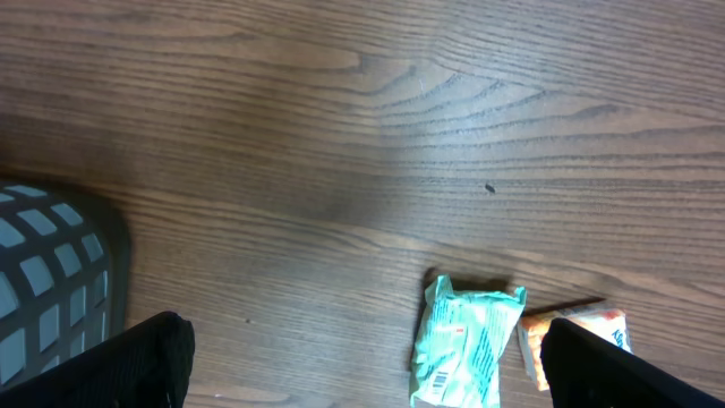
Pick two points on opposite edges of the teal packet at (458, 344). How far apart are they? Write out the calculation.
Physical size ~ 6.3 cm
Edge pixels: (417, 337), (501, 353)
Size in pixels = sqrt((501 - 417)**2 + (353 - 337)**2) = 86 px
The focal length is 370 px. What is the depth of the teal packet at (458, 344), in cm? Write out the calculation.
Depth = focal length * physical size / size in pixels = 370 * 6.3 / 86 = 27.1 cm
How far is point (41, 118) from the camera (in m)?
0.264
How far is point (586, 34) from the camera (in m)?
0.248
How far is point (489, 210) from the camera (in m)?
0.278
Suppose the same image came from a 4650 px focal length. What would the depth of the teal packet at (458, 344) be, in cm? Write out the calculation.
Depth = focal length * physical size / size in pixels = 4650 * 6.3 / 86 = 340.6 cm
